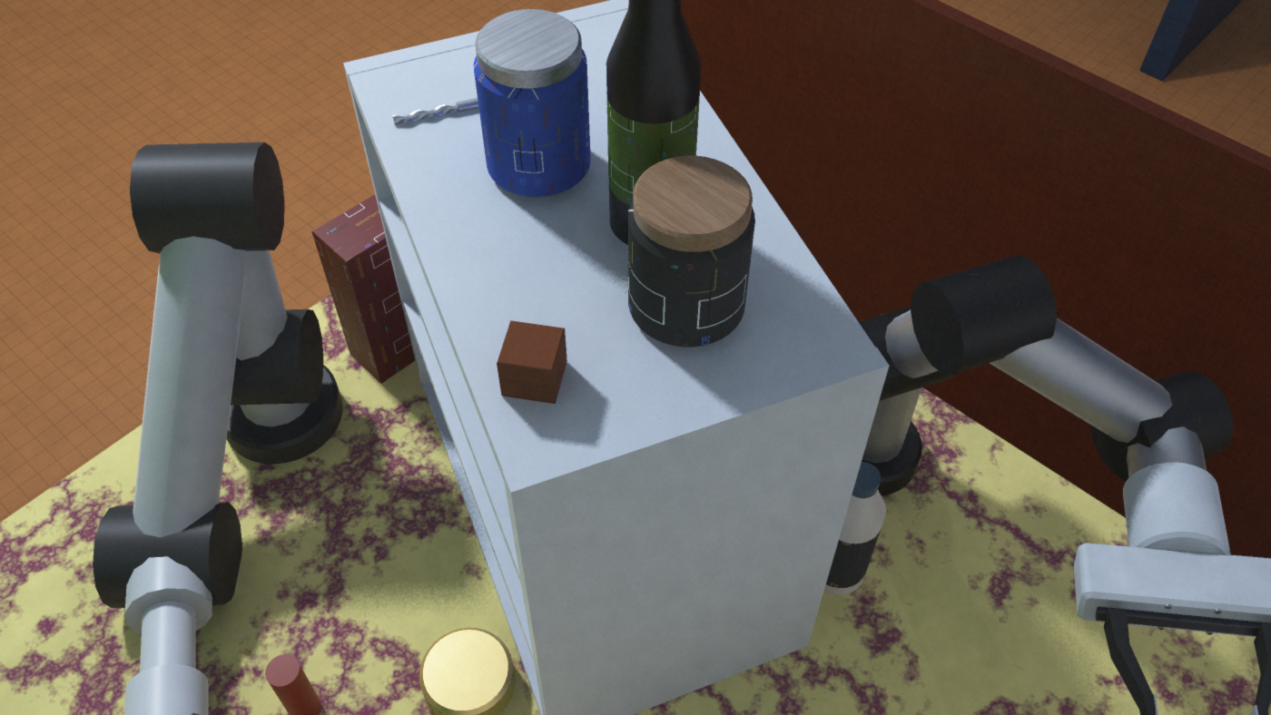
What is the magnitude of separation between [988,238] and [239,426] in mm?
930

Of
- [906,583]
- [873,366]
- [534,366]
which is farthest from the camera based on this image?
[906,583]

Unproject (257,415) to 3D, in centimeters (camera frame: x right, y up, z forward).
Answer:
(-39.4, -6.0, 118.5)

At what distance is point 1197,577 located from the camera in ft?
2.82

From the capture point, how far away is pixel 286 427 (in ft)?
3.93

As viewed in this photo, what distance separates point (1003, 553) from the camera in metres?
1.15

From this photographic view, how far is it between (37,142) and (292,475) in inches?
70.97

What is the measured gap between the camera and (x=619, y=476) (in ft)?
2.35

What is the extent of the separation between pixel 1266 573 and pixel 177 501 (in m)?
0.92

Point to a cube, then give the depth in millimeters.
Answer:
[532,362], 699 millimeters

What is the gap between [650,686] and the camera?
1.01 meters

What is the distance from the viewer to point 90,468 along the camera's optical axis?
120.7cm

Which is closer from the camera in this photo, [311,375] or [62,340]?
[311,375]

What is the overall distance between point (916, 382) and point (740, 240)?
1.379 ft

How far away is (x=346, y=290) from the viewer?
1.17 meters

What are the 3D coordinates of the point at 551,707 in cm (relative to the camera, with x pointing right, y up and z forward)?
(-7.1, -29.4, 95.6)

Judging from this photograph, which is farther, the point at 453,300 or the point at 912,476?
the point at 912,476

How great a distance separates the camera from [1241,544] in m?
1.46
